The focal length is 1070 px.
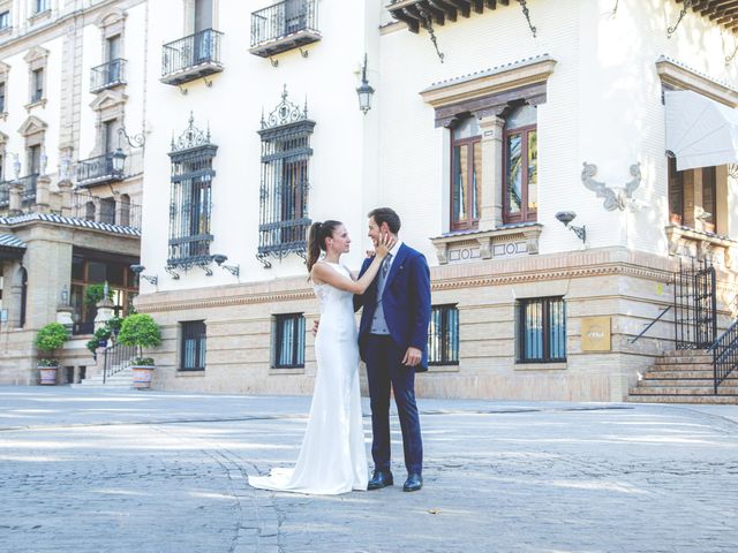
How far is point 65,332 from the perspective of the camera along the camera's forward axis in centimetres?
3503

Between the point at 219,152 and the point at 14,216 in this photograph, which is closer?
the point at 219,152

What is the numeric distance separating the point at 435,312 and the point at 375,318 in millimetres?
16741

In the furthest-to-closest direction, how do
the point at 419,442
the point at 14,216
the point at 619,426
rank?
the point at 14,216, the point at 619,426, the point at 419,442

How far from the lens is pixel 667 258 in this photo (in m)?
22.1

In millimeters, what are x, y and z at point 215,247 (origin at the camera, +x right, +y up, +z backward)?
(-4239, 810, -29344)

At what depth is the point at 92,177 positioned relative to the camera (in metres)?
37.8

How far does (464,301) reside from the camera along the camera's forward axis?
23.4 meters

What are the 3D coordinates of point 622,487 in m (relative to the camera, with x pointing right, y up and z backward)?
(1.77, -1.48, -7.45)

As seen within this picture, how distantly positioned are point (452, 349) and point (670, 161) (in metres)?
6.27

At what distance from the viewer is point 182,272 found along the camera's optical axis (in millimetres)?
30375

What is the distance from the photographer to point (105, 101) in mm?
37281

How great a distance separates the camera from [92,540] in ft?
17.5

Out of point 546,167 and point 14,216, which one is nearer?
point 546,167

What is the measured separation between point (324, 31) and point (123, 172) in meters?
12.8

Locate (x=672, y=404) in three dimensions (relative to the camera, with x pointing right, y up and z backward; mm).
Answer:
(5355, -2266, -18781)

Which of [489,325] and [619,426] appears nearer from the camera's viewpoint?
[619,426]

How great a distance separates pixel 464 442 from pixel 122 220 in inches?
1155

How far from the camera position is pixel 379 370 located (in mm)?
7613

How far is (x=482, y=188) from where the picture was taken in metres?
23.5

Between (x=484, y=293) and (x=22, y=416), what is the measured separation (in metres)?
11.2

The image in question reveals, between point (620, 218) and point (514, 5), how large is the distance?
5614mm

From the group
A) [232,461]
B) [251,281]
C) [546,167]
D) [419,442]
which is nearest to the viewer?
[419,442]
